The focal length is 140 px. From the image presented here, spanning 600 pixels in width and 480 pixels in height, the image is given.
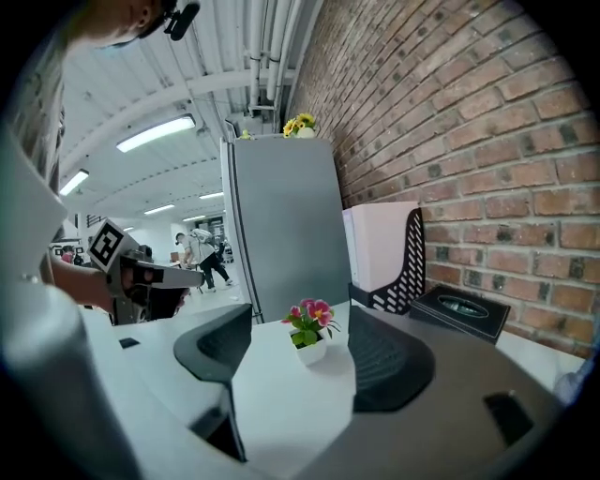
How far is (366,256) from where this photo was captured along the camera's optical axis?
1.002 ft

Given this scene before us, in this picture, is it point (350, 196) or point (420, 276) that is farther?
point (350, 196)

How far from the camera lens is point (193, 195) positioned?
3543mm

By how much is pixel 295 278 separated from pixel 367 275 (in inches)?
15.55

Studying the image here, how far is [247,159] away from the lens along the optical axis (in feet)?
1.893

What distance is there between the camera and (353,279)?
0.365 metres

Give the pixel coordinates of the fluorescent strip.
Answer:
(154, 134)

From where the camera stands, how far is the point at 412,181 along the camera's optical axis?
363mm

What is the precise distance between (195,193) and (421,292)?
490.4 cm

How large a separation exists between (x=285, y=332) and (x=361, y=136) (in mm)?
831

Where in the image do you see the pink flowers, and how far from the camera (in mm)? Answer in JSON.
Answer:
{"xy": [311, 313], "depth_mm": 255}

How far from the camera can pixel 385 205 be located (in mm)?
313

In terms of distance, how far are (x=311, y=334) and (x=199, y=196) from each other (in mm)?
4695

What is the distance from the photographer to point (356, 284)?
35.3 cm

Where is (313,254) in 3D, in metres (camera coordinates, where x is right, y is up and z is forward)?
(0.064, -0.080, 0.660)

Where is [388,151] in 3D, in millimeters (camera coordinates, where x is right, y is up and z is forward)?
(325, 316, 421)

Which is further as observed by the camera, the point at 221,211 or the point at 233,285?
the point at 221,211

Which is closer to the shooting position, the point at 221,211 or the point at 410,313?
the point at 410,313

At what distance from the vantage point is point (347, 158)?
2.202 feet
